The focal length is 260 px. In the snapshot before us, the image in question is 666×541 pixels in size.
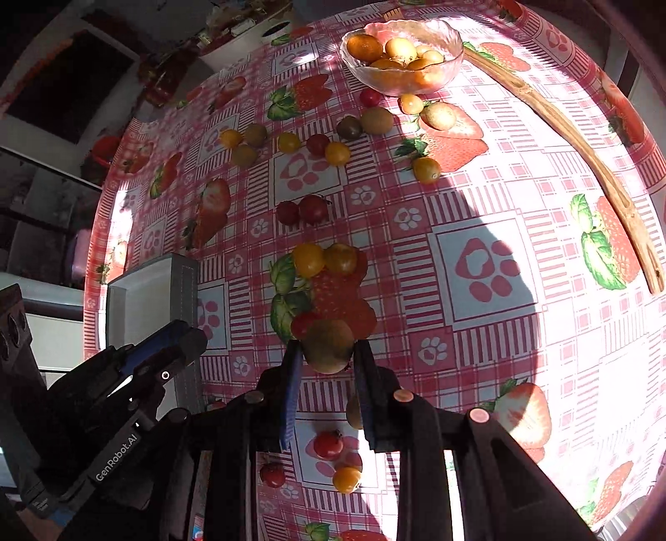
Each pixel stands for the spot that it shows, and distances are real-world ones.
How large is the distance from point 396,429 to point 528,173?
0.667ft

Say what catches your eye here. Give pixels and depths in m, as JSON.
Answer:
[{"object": "brown-green fruit", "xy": [329, 344], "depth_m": 0.114}]

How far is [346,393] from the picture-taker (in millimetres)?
171

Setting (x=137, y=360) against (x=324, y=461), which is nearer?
(x=137, y=360)

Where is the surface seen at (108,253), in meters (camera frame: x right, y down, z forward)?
(-0.400, -0.056, 0.339)

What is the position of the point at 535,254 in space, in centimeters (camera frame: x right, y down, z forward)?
(14.5, -2.1, 13.3)

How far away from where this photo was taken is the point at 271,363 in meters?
0.198

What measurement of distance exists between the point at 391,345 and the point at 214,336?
0.162 metres

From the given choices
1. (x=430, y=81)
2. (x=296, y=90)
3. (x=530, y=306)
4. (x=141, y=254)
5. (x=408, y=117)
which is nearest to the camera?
(x=530, y=306)

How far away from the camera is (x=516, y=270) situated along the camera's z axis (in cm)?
13.9

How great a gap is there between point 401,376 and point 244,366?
0.131 meters

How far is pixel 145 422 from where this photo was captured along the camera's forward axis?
0.086 m

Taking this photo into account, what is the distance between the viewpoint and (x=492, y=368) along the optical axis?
0.444 ft

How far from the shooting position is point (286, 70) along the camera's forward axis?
0.882 feet

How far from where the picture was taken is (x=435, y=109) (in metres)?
0.157

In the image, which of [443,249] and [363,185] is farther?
[363,185]

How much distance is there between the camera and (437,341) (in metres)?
0.153

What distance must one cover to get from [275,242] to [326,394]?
0.131m
